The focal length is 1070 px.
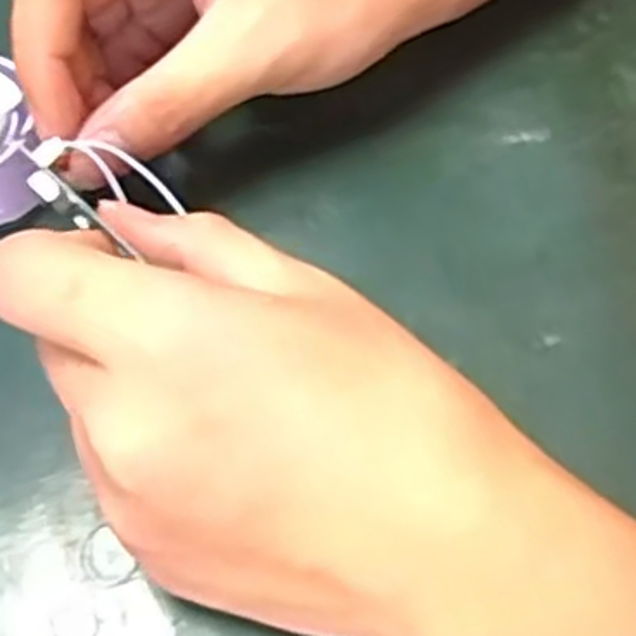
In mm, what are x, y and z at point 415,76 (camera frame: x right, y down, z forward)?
(32, -79, 347)

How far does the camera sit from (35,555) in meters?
0.28

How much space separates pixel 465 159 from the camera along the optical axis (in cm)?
33.3

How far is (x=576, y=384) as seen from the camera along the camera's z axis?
30.4cm

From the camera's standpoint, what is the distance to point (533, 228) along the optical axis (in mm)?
322

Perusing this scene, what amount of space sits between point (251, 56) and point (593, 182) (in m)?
0.12

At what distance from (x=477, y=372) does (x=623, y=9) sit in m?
0.14

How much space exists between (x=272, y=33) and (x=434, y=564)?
0.14 meters

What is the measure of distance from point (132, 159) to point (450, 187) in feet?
0.33

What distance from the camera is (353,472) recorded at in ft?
0.74

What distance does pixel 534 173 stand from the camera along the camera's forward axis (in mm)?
330

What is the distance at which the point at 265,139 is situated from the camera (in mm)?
336

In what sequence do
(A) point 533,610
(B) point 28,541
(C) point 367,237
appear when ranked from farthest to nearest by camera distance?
(C) point 367,237, (B) point 28,541, (A) point 533,610

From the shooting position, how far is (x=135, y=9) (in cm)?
31.8

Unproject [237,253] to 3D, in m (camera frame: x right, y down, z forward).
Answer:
(-0.020, -0.016, 0.267)

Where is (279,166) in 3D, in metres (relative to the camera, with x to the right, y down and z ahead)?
(-0.012, -0.047, 0.333)

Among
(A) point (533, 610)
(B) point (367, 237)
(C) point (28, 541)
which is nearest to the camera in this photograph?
(A) point (533, 610)

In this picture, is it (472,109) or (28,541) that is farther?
(472,109)

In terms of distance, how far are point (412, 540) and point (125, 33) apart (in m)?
0.18

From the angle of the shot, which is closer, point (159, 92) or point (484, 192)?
point (159, 92)

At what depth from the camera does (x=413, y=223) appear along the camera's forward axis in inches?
12.74

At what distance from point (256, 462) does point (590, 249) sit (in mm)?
145

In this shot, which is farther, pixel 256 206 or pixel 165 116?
pixel 256 206
